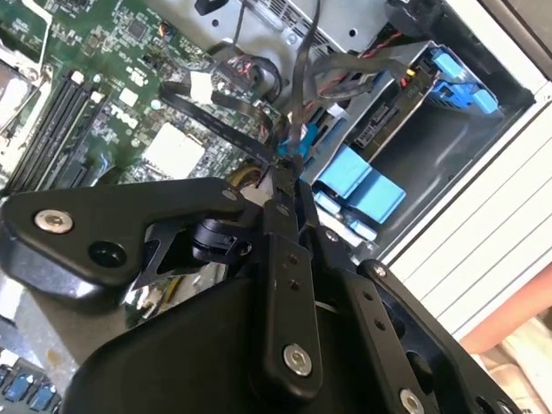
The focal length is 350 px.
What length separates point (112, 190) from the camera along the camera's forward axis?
0.085m

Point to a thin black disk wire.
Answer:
(297, 101)

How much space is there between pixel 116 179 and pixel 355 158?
0.239 meters

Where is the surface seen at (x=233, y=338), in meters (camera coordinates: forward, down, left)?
(0.072, 0.027, 0.009)

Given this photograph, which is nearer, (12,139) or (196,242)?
(196,242)

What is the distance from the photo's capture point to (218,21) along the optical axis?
12.26 inches

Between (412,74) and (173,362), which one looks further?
(412,74)

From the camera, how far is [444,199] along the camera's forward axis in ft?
0.698

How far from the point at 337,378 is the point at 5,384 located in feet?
1.086

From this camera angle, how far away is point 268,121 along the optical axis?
32.6 cm

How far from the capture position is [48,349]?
6.2cm

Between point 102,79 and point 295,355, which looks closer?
point 295,355

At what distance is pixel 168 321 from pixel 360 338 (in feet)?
0.136

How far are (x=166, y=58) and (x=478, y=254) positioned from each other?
41.4 cm

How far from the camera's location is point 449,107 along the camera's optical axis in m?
0.266

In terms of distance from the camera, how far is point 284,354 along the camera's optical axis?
64mm

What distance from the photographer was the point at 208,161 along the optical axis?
342 mm

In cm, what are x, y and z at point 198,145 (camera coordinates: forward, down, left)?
(33.1, -5.8, 7.3)
